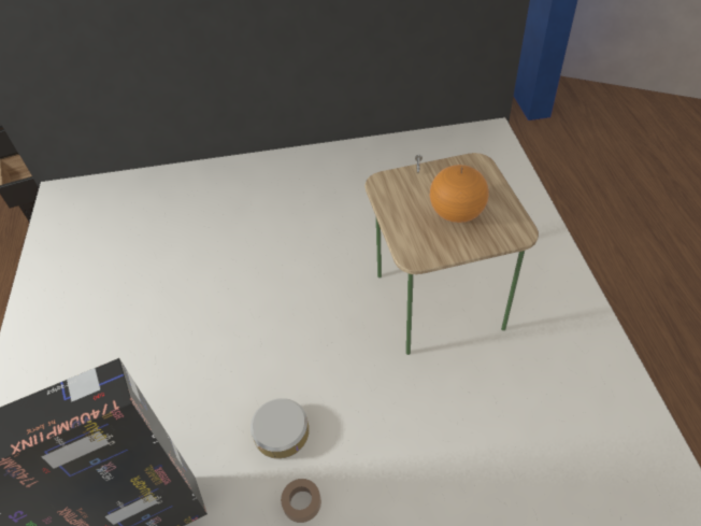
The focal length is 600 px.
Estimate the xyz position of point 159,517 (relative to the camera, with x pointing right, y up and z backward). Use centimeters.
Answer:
(-24.9, -33.2, -79.4)

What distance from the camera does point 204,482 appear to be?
882 millimetres

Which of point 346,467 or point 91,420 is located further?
point 346,467

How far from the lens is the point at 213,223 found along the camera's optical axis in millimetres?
1235

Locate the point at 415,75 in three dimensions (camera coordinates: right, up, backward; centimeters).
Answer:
(14.0, 40.2, -129.5)

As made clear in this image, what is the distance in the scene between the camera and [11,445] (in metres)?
0.584

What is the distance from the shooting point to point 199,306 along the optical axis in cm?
109.7

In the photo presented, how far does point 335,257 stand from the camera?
1.155m

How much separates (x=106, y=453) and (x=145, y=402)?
0.236 ft

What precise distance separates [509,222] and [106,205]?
855 mm

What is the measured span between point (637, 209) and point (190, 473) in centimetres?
183.1

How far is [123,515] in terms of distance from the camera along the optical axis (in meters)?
0.747

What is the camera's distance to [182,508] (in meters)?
0.805

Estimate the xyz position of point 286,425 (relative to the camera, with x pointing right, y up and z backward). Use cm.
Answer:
(-9.4, -24.0, -89.6)

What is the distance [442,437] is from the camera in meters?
0.906

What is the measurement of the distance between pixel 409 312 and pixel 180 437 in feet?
1.310

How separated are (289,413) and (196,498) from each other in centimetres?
17.6

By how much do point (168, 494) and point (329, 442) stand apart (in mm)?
247

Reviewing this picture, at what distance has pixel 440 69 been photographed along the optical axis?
1293mm
